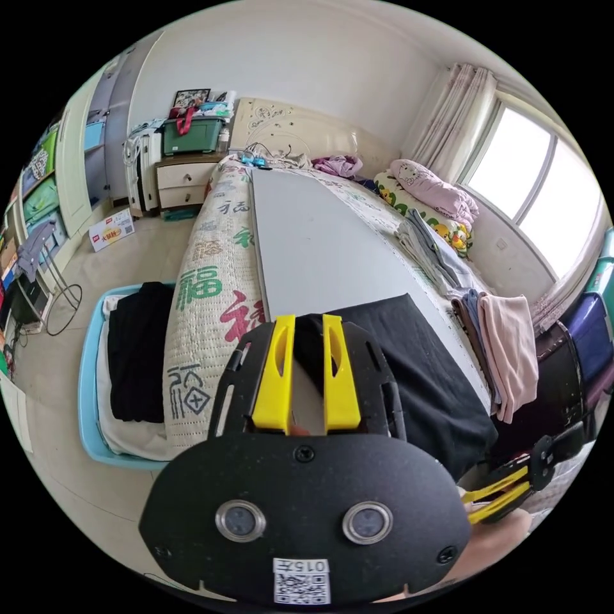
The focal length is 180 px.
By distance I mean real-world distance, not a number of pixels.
**What's the spatial distance between pixel (157, 371) and pixel (182, 245)?**
Approximately 103.7 cm.

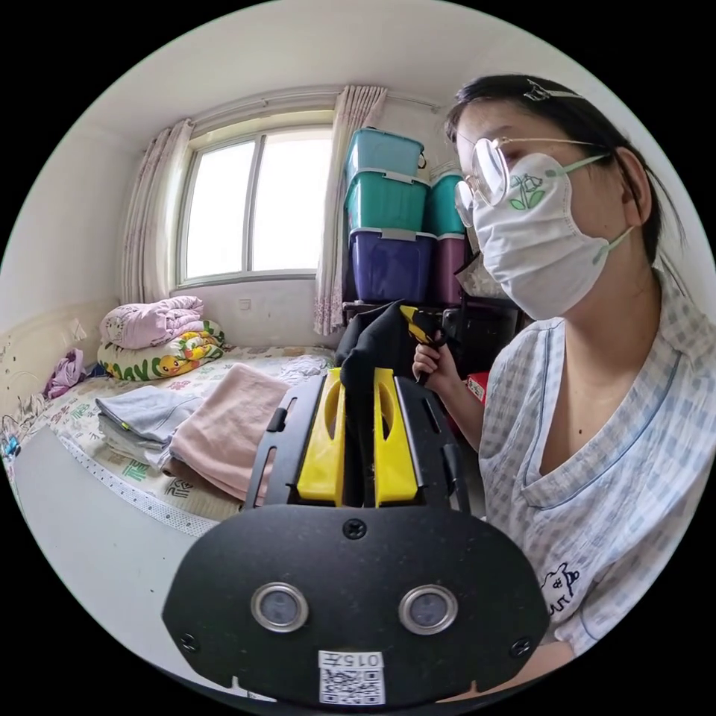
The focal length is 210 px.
**What's the spatial distance between pixel (281, 224) and pixel (389, 388)?**
Approximately 192.6 cm.

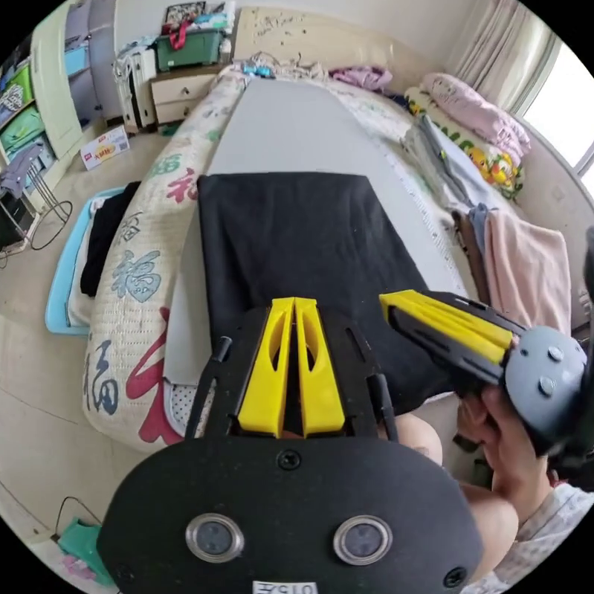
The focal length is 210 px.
**What's the spatial distance between pixel (146, 389) and pixel (309, 123)?**
Approximately 74.7 cm.

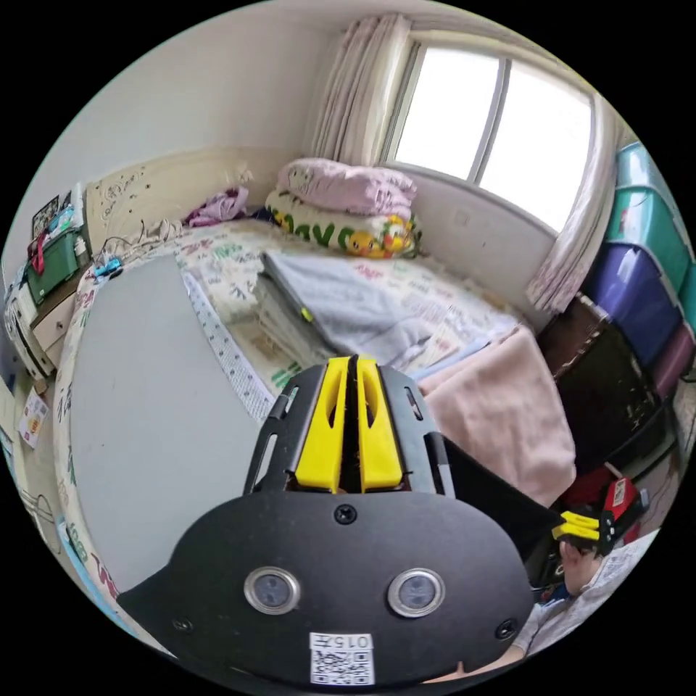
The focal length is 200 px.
**What's the spatial distance between pixel (214, 254) and pixel (408, 214)?**
Approximately 105.2 cm.

